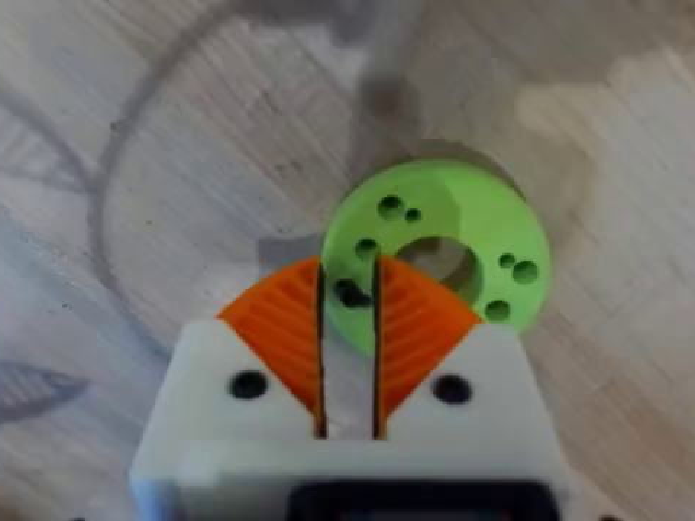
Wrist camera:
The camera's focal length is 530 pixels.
depth of the green disc at x=440, y=261
A rough figure will do. -> Roughly 0.22 m.
If you stretched a string from the green disc at x=440, y=261 straight to point x=7, y=55, how long would it be? A rough figure will do. -> Roughly 0.18 m in a straight line.
Are the camera and point x=7, y=55 separated by more than 0.081 m? -> yes
camera to point x=107, y=307 distance pls
A rough figure will do. -> Somewhere near 0.24 m.
Along the viewing direction, how far away is point x=650, y=115? A rough figure will do. -> 0.20 m from the camera.
Looking at this photo, what's the depth of point x=349, y=353? A rough figure will do. -> Approximately 0.24 m.
Which is the more faraway one, point x=681, y=472 or point x=659, y=213? -> Point x=681, y=472 is further.
